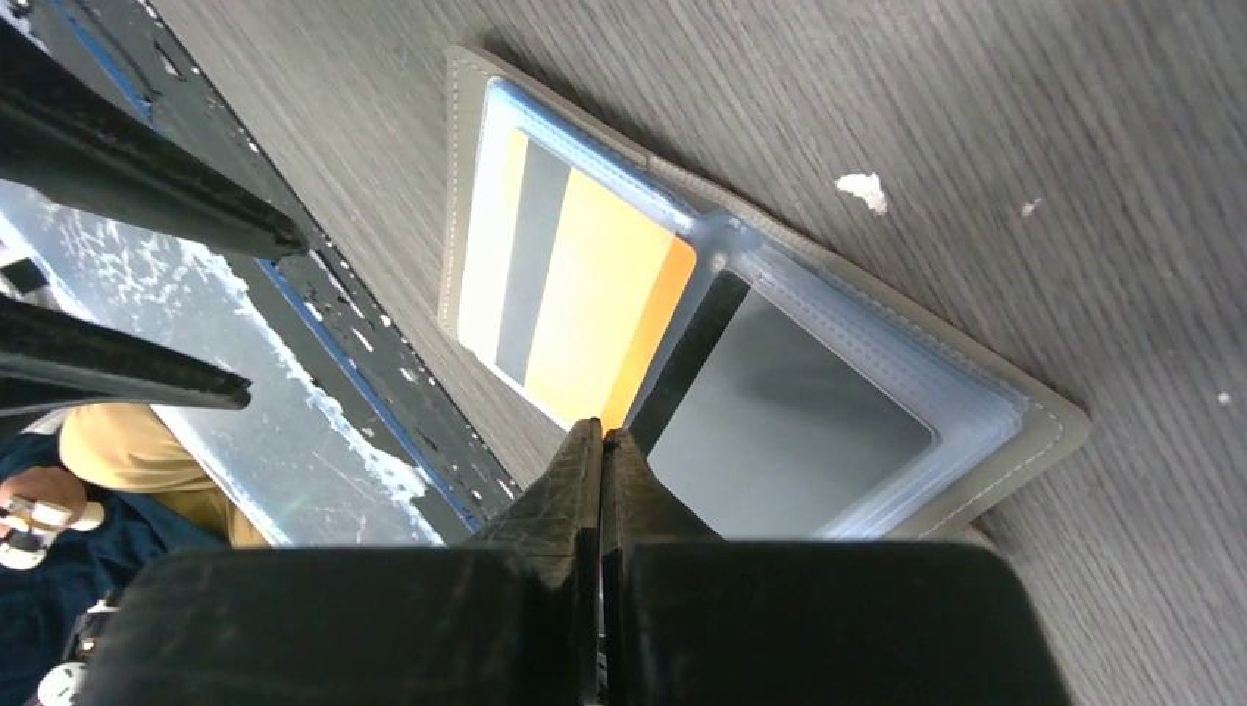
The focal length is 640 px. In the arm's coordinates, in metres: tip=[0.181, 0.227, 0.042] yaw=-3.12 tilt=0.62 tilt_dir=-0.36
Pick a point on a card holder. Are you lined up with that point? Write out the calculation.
Card holder: at (828, 419)
Where the gripper would land if lowered vertically: (655, 383)
Offset right in the image ≈ 0.044 m
Offset up in the image ≈ 0.010 m, after correcting for the viewing angle (in raw pixels, the point is below the landing spot)
Image right, in the arm's axes = (cos(yaw), sin(yaw)) = (cos(-3.12), sin(-3.12)) = (-1.000, -0.022)
Image up, in the arm's axes = (-sin(yaw), cos(yaw)) = (0.022, -1.000)
Move = offset right * image right + offset up * image up = 0.044 * (-1.000, -0.022) + 0.010 * (0.022, -1.000) = (-0.044, -0.011) m
New position = tip + move = (0.181, 0.227) + (-0.044, -0.011) = (0.137, 0.216) m
Length of the move = sqrt((-0.044)^2 + (-0.011)^2) = 0.045 m
Lined up (within 0.02 m)? 0.045 >= 0.02, so no
